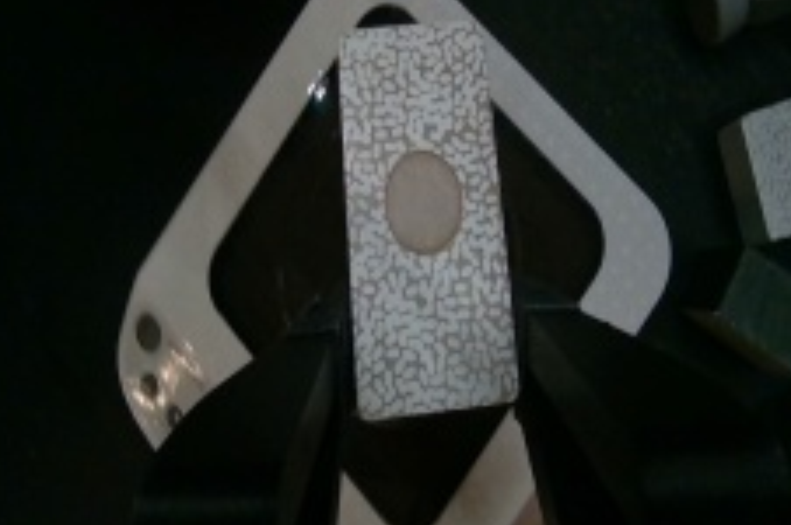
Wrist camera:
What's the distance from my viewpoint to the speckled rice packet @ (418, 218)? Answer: Somewhere near 12 cm.
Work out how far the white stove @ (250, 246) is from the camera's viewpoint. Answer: Roughly 23 cm from the viewpoint.
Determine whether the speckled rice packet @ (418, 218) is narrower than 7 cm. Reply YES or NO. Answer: YES
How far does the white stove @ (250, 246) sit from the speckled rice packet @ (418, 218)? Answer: That's roughly 13 cm.
